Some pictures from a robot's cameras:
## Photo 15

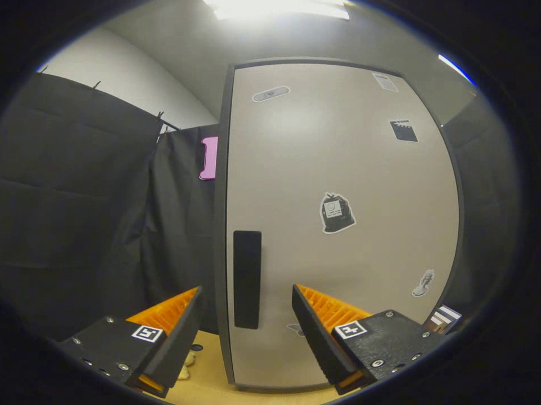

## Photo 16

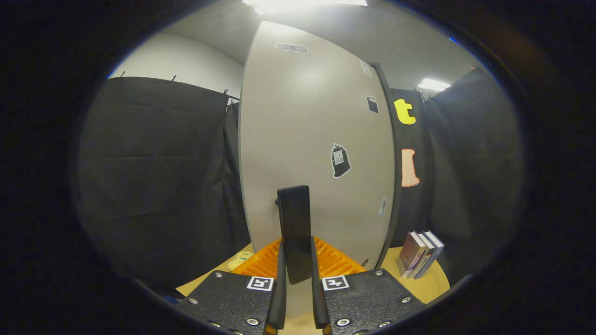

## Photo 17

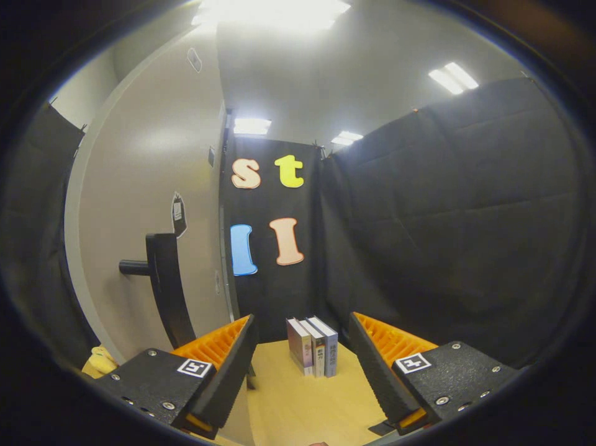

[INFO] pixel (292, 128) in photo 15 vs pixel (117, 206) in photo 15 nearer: Pixel (292, 128) in photo 15
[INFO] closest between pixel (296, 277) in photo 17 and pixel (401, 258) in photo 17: Pixel (401, 258) in photo 17
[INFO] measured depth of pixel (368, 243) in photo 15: 18.0 centimeters
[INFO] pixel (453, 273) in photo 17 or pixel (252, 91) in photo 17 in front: Pixel (453, 273) in photo 17
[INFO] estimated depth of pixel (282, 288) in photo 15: 18.5 centimeters
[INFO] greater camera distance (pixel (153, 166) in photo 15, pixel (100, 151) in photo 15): Pixel (153, 166) in photo 15
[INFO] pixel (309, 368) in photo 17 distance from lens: 48.5 centimeters
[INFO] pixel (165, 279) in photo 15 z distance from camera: 87.0 centimeters
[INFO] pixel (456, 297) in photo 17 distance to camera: 55.5 centimeters
